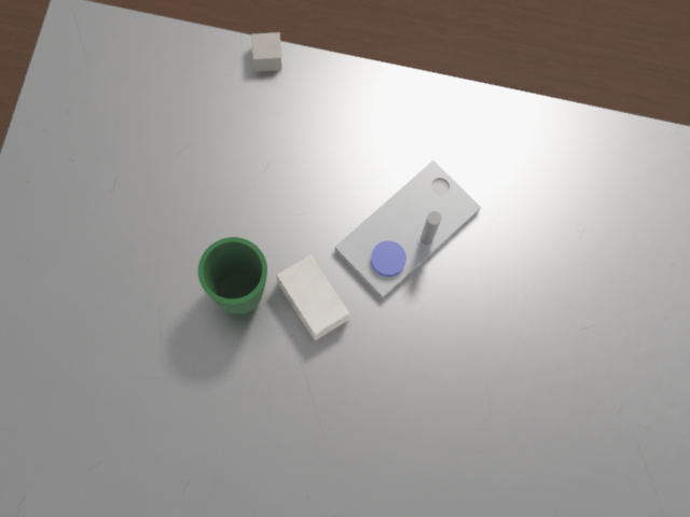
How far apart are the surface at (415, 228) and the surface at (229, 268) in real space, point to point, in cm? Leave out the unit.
18
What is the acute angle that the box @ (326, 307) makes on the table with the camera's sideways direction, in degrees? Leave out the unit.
57
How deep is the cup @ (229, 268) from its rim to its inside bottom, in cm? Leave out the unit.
8
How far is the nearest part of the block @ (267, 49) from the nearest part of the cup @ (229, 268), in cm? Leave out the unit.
20
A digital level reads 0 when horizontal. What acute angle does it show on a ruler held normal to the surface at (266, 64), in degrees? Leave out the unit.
1
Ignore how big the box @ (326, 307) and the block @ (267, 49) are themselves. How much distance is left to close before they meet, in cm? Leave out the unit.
20
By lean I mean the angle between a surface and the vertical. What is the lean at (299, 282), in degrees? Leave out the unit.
90
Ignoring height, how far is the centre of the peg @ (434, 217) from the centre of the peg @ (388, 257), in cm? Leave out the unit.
4
